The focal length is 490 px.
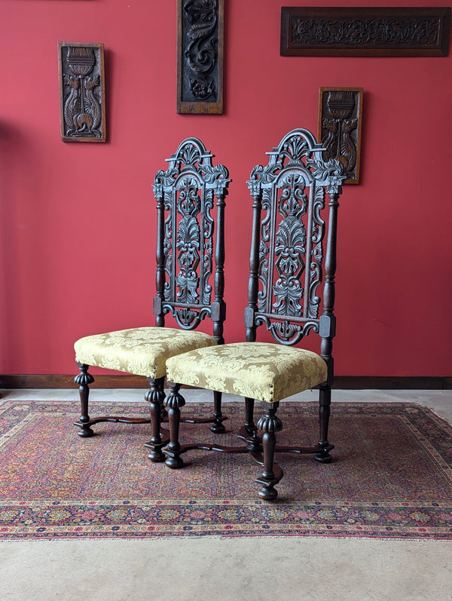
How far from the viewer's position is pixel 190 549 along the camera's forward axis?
1664mm

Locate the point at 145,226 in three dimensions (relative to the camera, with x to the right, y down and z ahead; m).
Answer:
(-0.56, -0.51, 3.41)

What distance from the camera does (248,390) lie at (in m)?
1.98

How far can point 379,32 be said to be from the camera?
3.22 m

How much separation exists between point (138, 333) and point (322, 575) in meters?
1.47

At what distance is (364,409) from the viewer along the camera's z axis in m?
3.09

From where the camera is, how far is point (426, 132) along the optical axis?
332cm

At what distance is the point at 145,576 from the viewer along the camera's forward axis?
153cm

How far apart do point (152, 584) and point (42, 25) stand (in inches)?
132

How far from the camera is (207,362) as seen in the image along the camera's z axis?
211 centimetres

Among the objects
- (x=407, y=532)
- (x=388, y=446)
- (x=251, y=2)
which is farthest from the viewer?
(x=251, y=2)

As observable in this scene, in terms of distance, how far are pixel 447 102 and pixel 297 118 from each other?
101cm

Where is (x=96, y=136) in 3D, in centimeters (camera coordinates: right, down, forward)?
(-88, -110, 332)

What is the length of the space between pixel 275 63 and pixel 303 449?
247 centimetres

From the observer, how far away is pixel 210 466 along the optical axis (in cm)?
229

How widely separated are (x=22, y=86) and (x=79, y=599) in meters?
3.11

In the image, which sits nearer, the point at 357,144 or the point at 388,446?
the point at 388,446

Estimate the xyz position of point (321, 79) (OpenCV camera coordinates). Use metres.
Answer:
(0.64, -1.47, 3.28)

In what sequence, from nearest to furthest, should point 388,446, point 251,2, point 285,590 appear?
1. point 285,590
2. point 388,446
3. point 251,2

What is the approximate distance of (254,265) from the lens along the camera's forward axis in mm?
2527

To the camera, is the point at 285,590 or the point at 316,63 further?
the point at 316,63

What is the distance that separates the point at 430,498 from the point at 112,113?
293cm

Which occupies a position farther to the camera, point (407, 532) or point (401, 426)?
point (401, 426)
